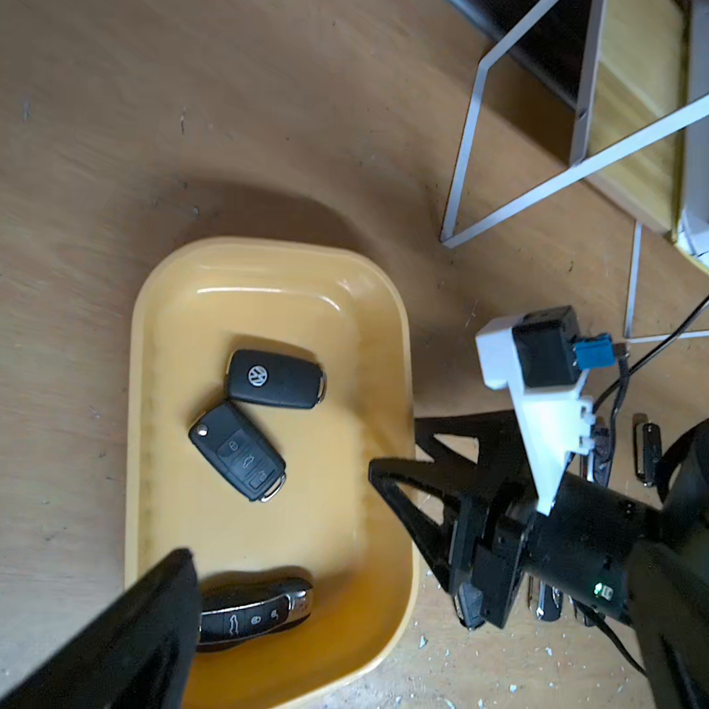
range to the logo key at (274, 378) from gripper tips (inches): 9
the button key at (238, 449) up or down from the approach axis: down
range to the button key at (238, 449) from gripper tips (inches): 9
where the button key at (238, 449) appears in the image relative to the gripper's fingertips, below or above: above
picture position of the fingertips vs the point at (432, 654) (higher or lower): higher
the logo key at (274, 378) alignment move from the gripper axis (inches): left by 4; down by 4
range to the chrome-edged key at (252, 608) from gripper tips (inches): 10
